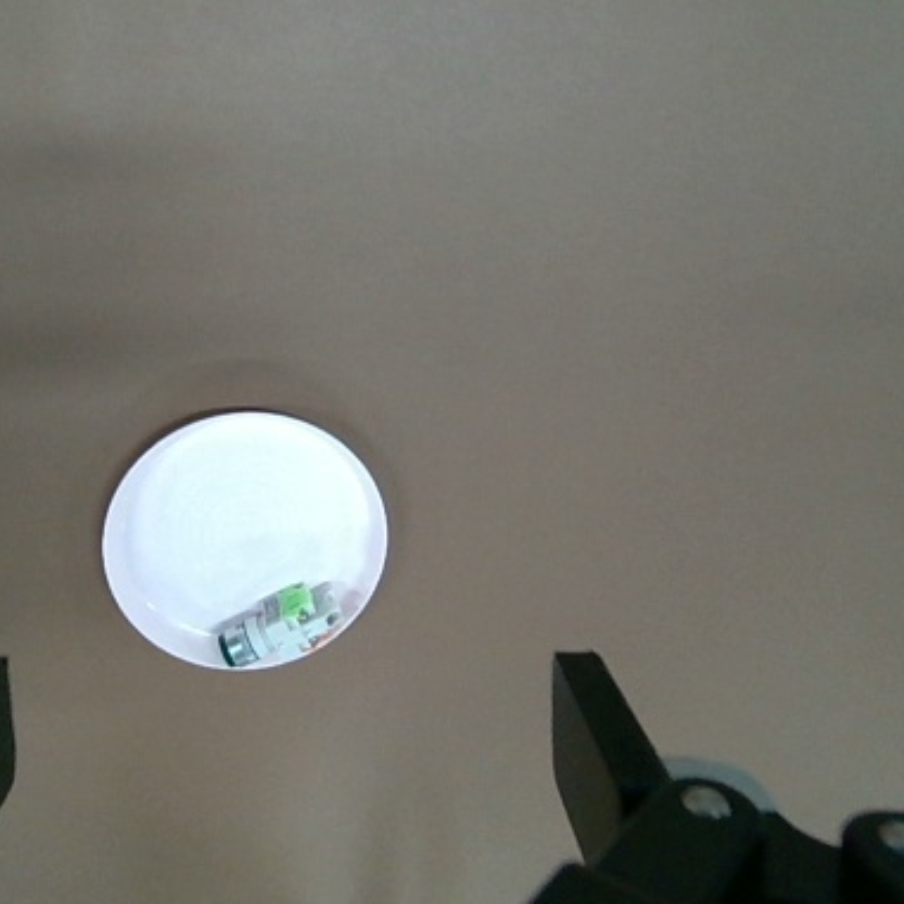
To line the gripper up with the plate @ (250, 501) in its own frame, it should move 4.5 centimetres to the left and 9.8 centimetres down.
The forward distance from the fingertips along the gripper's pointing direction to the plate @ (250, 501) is 43.2 centimetres.
